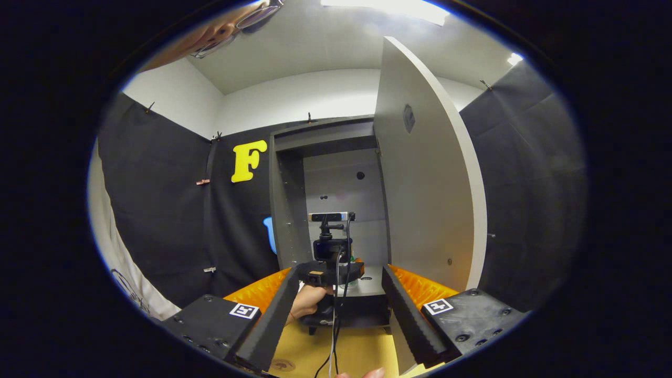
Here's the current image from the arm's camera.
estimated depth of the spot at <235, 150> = 86.9 cm
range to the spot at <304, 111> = 101.7 cm
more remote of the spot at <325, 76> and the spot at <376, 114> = The spot at <325, 76>
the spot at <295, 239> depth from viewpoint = 56.8 cm
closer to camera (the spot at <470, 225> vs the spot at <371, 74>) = The spot at <470, 225>
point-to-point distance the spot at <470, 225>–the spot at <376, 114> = 40.2 cm
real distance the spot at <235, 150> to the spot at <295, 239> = 74.2 cm
